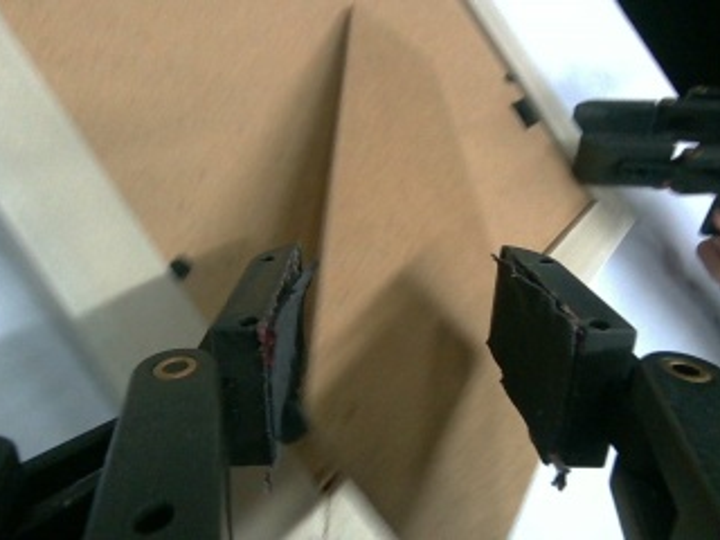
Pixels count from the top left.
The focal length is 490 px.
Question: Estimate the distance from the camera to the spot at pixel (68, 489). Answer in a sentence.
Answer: In camera coordinates, the spot at pixel (68, 489) has a depth of 0.061 m.

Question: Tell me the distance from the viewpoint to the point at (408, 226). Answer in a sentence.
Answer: The estimated depth of the point at (408, 226) from the camera is 0.157 m.

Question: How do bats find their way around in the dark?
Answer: Many bats use echolocation, making high-pitched calls and listening for the echoes.

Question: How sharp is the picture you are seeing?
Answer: Somewhat blurry

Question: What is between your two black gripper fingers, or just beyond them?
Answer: A brown, wood-like panel lies just beyond the gap between the fingers.

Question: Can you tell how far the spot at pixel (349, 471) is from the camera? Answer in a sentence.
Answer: The spot at pixel (349, 471) appears at a camera distance of 0.094 m.

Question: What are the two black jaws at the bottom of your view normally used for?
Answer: Gripping and holding objects

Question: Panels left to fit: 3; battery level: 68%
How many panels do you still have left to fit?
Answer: 3 panels

